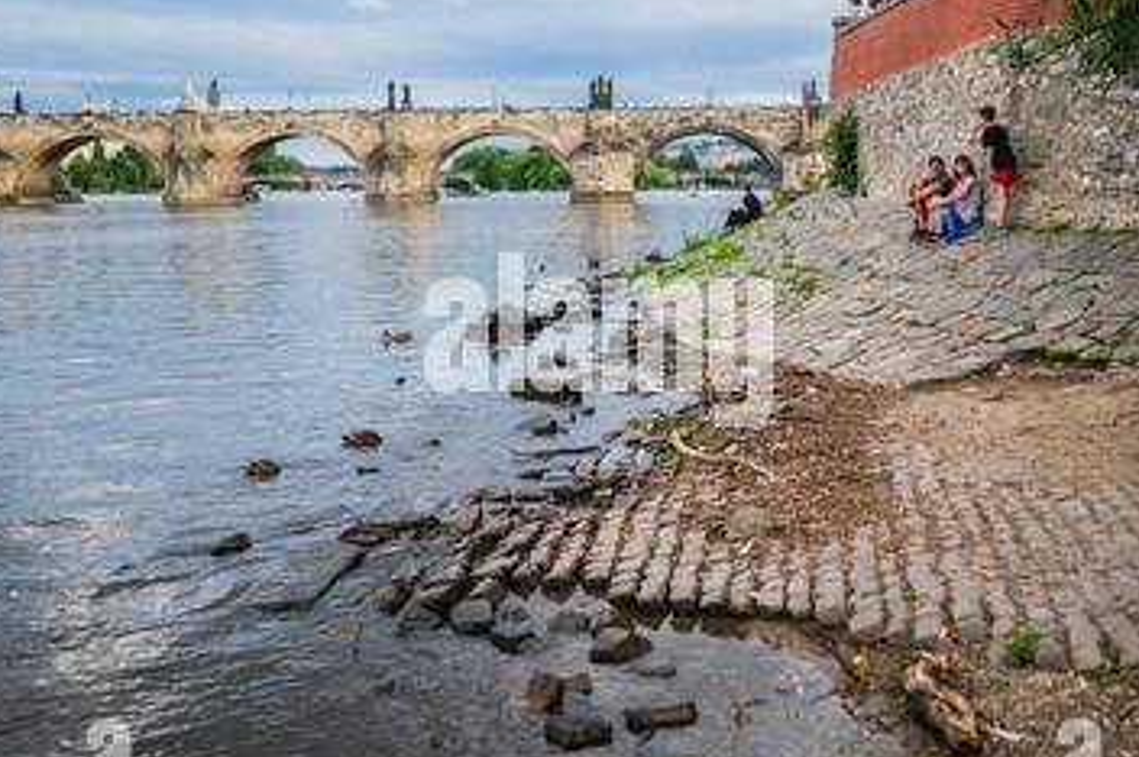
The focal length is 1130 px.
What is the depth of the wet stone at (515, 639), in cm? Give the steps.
Opposite edges: (488, 636), (536, 636)
Physical span ~ 26.9 cm
Span in the image = 536 - 488 = 48 px
Depth = focal length * physical span / span in the image = 1130 * 26.9 / 48 = 633.3 cm
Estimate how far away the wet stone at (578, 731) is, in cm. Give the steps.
Opposite edges: (543, 732), (613, 735)
Physical span ~ 32.0 cm
Span in the image = sqrt((613 - 543)**2 + (735 - 732)**2) = 70 px
Depth = focal length * physical span / span in the image = 1130 * 32.0 / 70 = 516.6 cm
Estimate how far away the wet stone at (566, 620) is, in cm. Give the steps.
Opposite edges: (547, 622), (591, 622)
Physical span ~ 25.5 cm
Span in the image = 591 - 547 = 44 px
Depth = focal length * physical span / span in the image = 1130 * 25.5 / 44 = 654.9 cm
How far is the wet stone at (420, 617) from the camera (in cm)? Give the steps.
Opposite edges: (394, 624), (446, 619)
Physical span ~ 30.7 cm
Span in the image = sqrt((446 - 394)**2 + (624 - 619)**2) = 52 px
Depth = focal length * physical span / span in the image = 1130 * 30.7 / 52 = 667.1 cm
